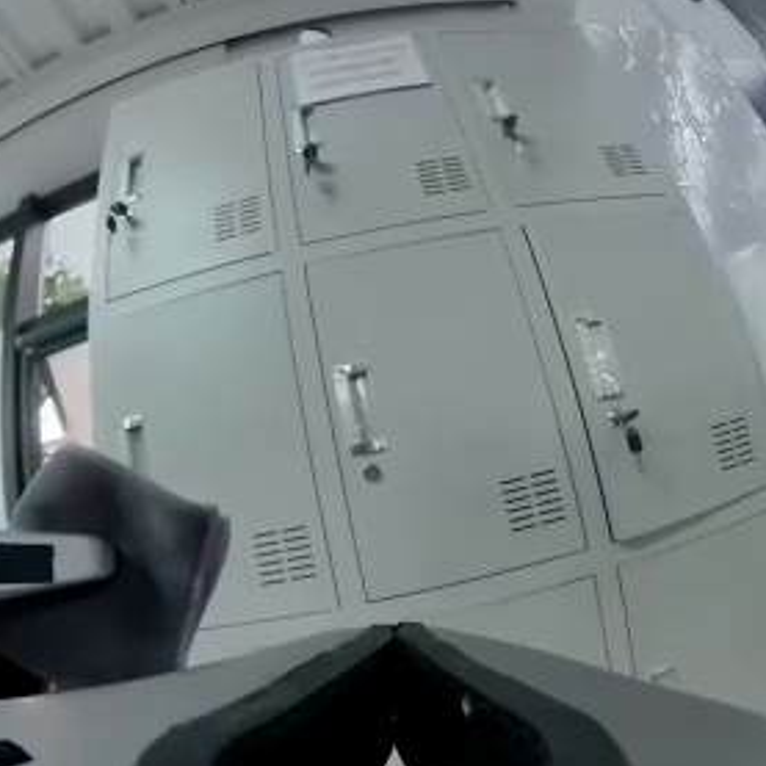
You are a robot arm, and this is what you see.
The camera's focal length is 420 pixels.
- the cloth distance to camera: 19.1cm.
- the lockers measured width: 25.5cm.
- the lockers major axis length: 41.5cm.
